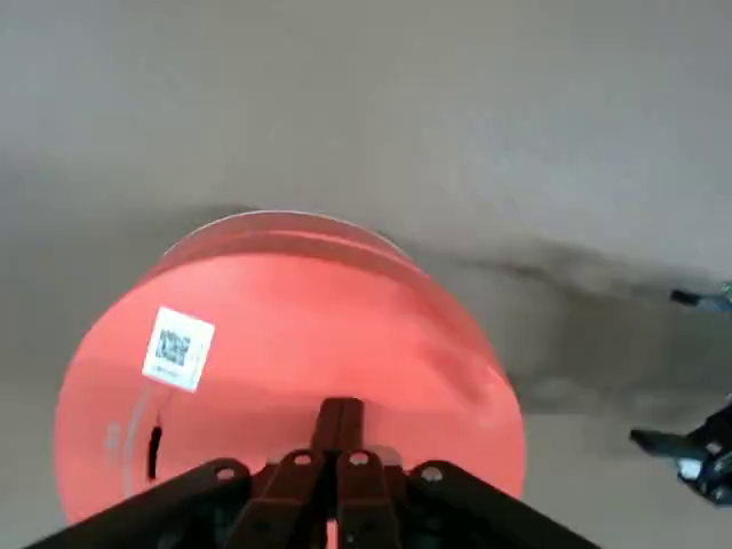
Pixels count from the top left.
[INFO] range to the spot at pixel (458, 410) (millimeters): 161
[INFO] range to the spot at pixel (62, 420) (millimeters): 156
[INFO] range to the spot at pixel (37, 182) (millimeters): 295
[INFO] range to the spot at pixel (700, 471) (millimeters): 294
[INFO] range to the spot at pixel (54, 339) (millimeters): 322
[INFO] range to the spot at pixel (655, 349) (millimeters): 415
